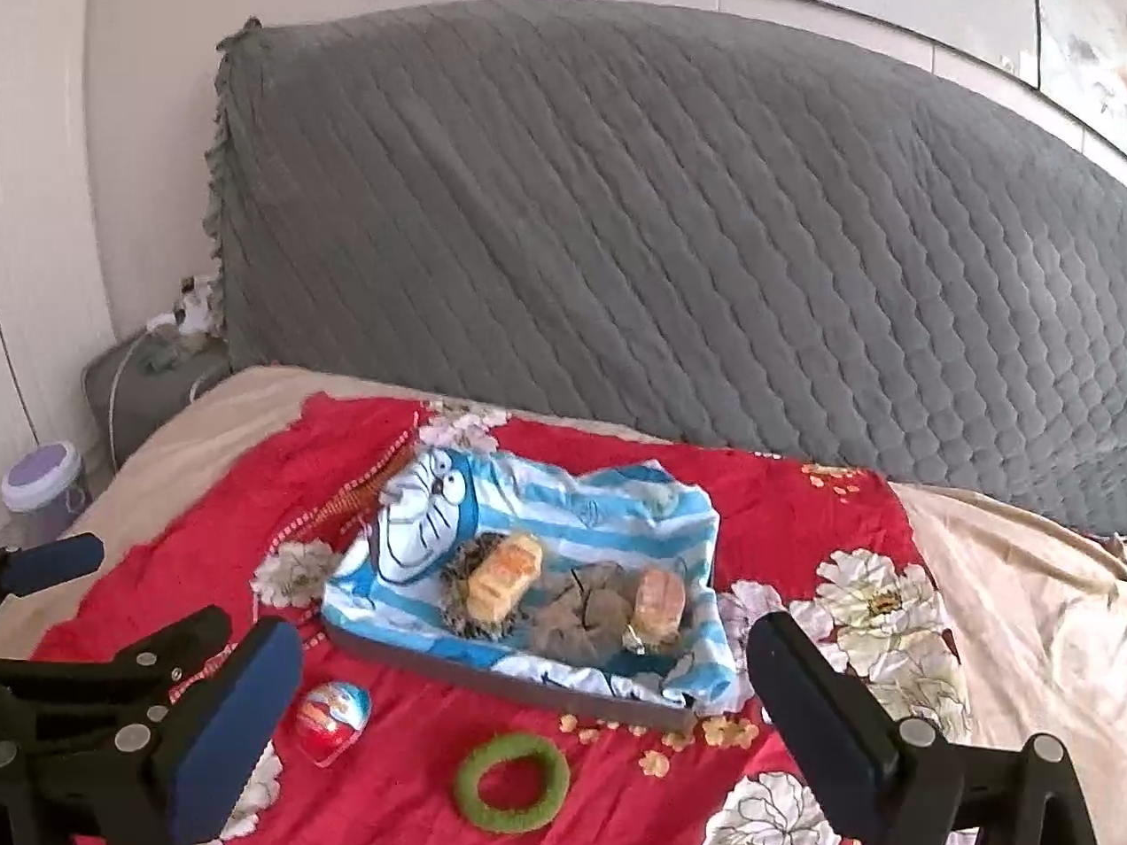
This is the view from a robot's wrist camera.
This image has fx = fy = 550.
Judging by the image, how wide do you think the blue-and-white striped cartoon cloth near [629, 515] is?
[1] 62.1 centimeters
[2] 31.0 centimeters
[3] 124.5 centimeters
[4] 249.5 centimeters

[2] 31.0 centimeters

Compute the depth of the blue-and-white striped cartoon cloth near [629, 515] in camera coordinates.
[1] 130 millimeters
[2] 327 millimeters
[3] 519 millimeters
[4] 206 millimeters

[3] 519 millimeters

